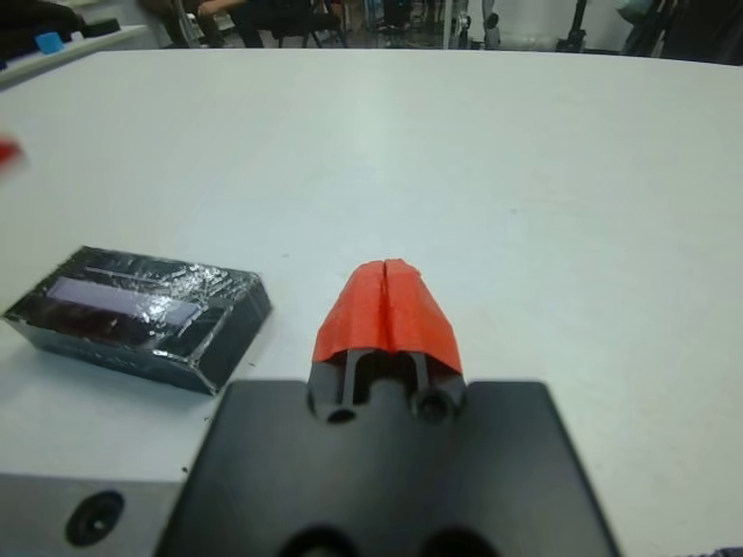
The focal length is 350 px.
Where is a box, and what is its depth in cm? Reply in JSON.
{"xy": [177, 324], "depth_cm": 15.2}
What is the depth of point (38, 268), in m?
0.22
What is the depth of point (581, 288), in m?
0.18
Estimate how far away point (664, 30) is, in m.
2.00
